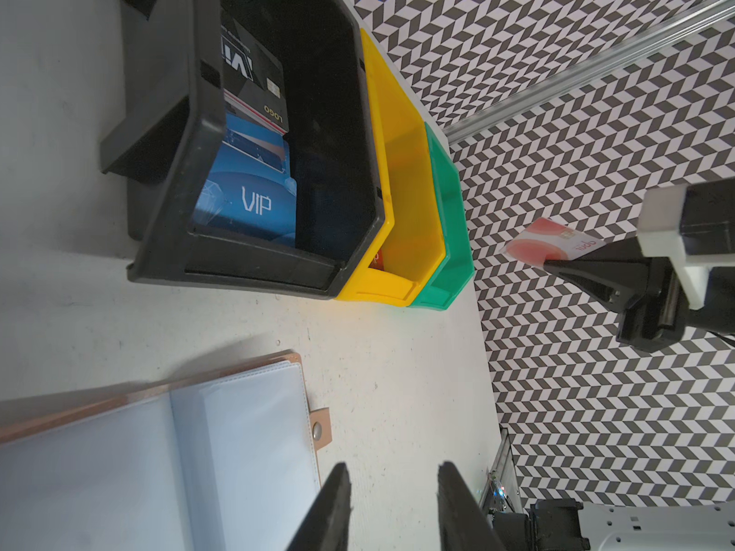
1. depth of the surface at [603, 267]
The camera is 9.8 in from the surface at [603, 267].
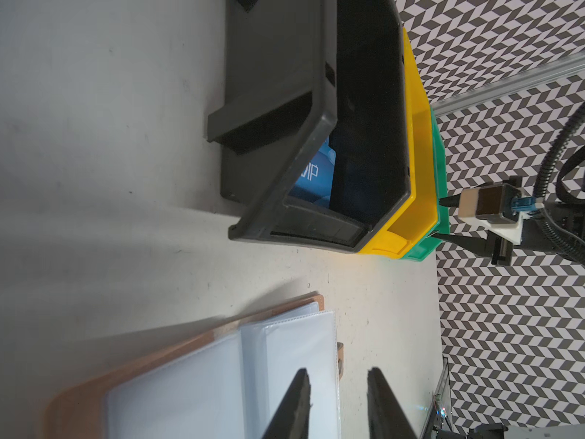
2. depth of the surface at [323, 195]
The camera is 7.9 in from the surface at [323, 195].
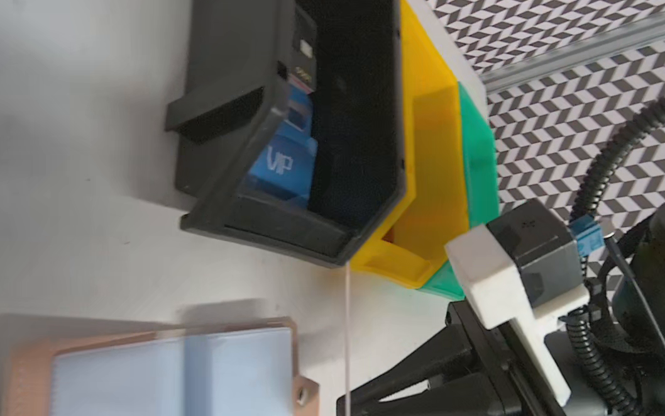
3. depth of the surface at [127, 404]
The camera is 7.1 in from the surface at [127, 404].
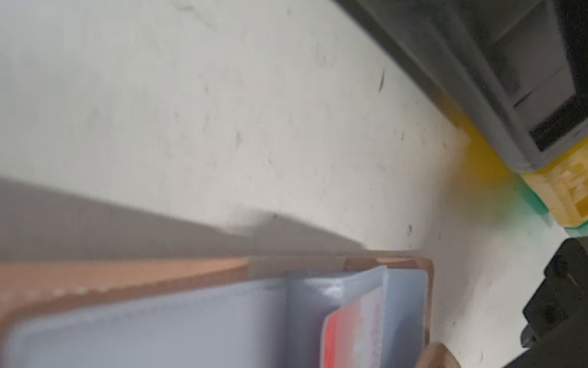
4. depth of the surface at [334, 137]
The camera is 4.5 in from the surface at [334, 137].
